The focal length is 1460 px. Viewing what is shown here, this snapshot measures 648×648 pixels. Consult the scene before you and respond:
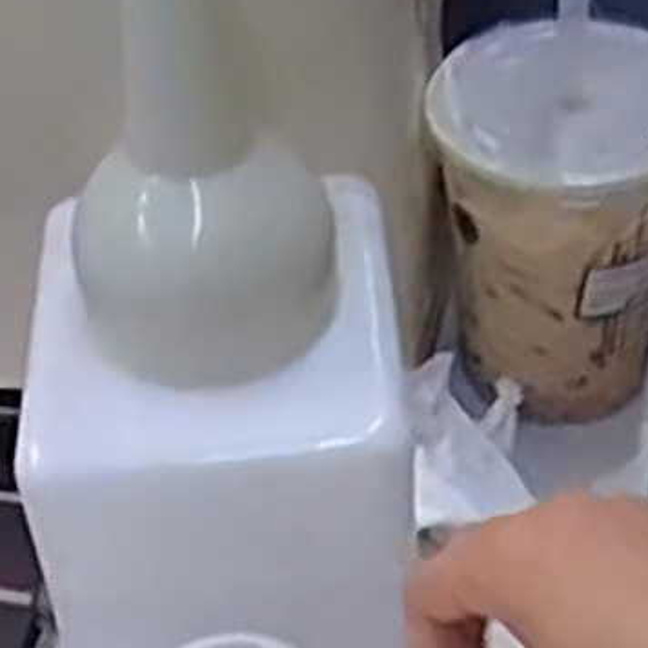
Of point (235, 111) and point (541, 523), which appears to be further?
point (235, 111)

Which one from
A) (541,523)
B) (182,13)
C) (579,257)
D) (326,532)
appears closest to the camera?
(541,523)

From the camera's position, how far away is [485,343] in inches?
26.23

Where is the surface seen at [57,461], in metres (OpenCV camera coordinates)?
(-0.087, 0.045, 0.474)

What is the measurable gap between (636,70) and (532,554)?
0.292 metres

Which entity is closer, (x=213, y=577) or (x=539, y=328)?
(x=213, y=577)

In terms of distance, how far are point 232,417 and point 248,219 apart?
2.58 inches

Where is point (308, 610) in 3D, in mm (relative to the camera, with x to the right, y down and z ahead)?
(-5, 100, 509)

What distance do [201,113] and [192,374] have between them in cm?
8.5

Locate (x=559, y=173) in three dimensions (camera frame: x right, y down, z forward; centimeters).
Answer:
(9.1, -5.8, 57.7)

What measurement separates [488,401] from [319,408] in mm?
208

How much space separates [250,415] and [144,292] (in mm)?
53

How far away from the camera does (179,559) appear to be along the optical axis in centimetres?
49.7

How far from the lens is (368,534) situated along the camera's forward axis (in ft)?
1.632

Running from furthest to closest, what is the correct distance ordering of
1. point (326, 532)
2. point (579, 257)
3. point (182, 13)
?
point (579, 257), point (326, 532), point (182, 13)

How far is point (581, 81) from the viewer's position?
24.04 inches

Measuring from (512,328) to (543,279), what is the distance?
36mm

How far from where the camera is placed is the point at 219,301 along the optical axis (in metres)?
0.476

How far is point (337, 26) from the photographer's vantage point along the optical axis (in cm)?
52.5

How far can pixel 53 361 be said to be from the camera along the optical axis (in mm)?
488

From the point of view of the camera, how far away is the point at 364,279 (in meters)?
0.532

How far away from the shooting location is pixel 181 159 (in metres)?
0.466

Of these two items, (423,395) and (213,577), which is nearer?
(213,577)
